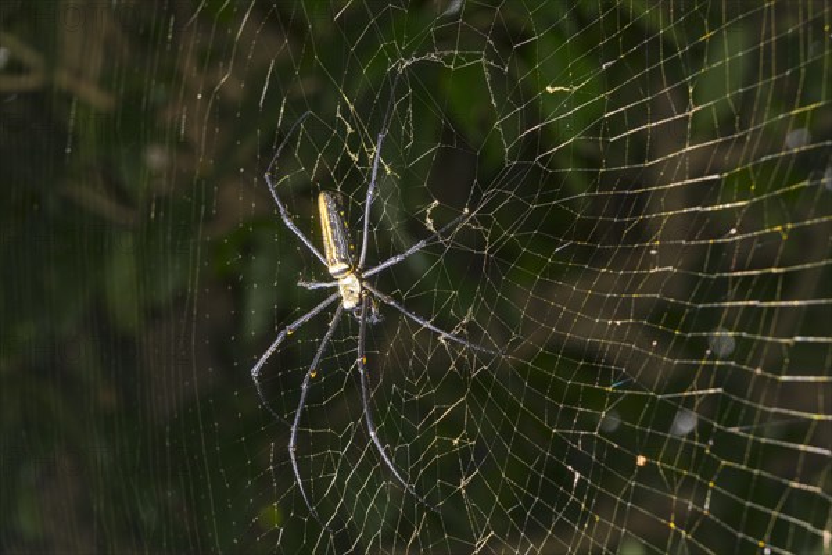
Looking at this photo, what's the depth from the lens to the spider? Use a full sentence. Measured from the camera, the spider is 53 cm away.
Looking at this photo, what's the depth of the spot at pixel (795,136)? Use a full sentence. Measured from the camera, the spot at pixel (795,136) is 52 cm away.
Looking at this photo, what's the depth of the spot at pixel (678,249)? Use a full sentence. Measured from the camera, the spot at pixel (678,249) is 55 cm away.
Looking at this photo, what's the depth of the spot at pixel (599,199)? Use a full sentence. Measured from the camera, the spot at pixel (599,199) is 56 cm away.
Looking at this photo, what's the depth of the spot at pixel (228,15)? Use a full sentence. Measured from the camera, the spot at pixel (228,15) is 67 cm away.
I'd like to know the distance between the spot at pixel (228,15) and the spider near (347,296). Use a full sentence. The distance from the spot at pixel (228,15) to the spider near (347,296) is 19 cm.
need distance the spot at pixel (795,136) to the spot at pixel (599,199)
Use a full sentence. The 3D distance between the spot at pixel (795,136) and the spot at pixel (599,199) comes to 8 cm.
